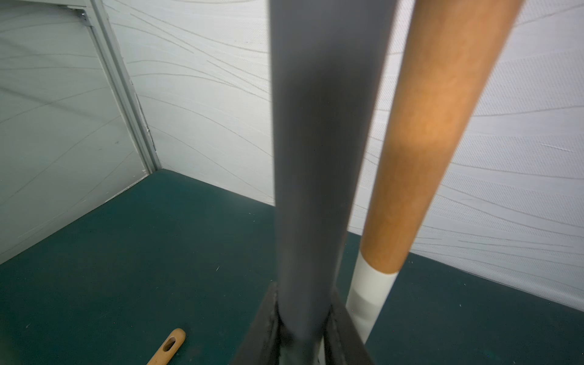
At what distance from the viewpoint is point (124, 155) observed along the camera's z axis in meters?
0.55

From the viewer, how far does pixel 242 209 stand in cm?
53.2

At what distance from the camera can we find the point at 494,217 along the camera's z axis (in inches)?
14.55

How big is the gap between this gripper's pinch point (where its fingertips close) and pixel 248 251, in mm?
366

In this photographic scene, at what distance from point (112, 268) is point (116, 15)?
0.51 m

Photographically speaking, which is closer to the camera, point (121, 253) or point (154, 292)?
point (154, 292)

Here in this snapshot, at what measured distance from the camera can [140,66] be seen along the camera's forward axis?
19.74 inches

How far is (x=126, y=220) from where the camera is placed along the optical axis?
47.6cm

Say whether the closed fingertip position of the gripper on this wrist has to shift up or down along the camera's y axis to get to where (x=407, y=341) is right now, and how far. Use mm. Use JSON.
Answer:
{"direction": "down", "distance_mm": 189}

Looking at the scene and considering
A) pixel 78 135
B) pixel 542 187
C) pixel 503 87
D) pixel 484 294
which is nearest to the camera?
pixel 503 87

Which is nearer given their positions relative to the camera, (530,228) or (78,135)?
(530,228)

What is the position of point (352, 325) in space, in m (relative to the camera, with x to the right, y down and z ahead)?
(0.018, 0.046, 0.069)

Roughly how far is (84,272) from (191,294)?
209 mm

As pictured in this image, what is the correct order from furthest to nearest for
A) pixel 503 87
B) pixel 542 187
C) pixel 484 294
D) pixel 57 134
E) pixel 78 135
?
pixel 78 135
pixel 57 134
pixel 484 294
pixel 542 187
pixel 503 87

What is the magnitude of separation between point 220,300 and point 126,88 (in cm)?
52.8

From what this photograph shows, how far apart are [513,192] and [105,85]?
2.799ft

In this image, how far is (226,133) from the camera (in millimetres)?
509

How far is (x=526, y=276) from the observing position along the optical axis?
39.0 centimetres

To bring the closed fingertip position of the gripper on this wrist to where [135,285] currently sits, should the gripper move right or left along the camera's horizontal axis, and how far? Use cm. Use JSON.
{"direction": "left", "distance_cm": 28.9}

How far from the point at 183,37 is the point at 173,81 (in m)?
0.11

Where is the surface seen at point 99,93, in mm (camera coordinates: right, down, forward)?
(-462, -183, 473)

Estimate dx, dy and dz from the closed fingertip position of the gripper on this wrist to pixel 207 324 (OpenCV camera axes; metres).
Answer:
(-0.145, 0.164, 0.226)

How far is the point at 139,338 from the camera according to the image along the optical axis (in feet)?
0.99

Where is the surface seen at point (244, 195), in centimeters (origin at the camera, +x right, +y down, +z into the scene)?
(-15.6, 4.6, 58.7)

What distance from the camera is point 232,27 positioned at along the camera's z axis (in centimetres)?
37.5

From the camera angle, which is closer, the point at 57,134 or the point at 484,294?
the point at 484,294

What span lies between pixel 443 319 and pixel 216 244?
44.3cm
